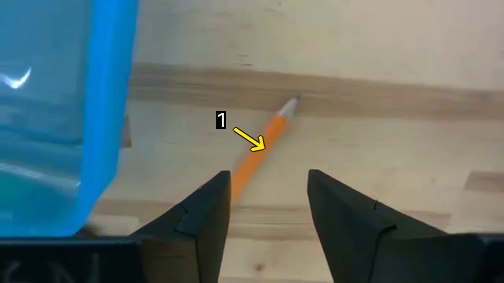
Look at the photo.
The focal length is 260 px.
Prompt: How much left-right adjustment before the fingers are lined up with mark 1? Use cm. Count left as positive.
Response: 0.5

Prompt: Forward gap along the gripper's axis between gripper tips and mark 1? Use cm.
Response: 2.9

